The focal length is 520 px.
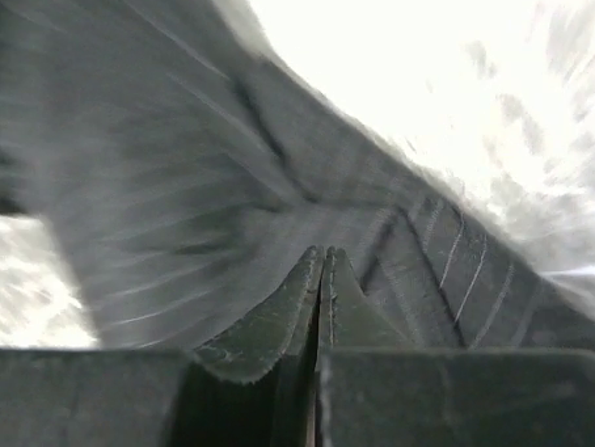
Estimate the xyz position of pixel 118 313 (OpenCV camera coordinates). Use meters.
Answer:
(-0.081, 0.041, 0.245)

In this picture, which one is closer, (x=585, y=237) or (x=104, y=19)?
(x=585, y=237)

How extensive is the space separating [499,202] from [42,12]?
22.8cm

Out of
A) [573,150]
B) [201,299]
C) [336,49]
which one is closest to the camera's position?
[573,150]

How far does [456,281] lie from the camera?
0.669 ft

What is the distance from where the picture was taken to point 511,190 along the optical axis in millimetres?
194

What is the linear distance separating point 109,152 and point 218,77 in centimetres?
6.1

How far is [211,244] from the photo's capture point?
0.235m

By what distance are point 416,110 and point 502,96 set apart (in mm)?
34

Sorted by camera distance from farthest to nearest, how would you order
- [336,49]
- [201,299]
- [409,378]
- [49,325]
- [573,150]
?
[49,325] > [201,299] > [336,49] > [573,150] > [409,378]

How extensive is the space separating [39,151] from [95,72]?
49 mm

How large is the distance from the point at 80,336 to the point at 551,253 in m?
0.297

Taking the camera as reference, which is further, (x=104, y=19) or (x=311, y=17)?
(x=104, y=19)

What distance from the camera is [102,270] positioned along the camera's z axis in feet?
0.806

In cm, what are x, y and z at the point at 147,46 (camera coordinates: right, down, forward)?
(-6.8, -8.1, 23.6)

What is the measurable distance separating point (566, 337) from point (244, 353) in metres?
0.160

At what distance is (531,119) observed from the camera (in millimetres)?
182

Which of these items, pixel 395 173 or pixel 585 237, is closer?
pixel 585 237

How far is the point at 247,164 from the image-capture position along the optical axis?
0.766ft

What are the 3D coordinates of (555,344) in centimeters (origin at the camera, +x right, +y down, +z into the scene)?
(9.8, 4.6, 19.1)

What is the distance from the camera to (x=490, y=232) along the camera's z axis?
20.2 cm

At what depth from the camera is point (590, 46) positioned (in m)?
0.166

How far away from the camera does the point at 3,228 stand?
361 mm
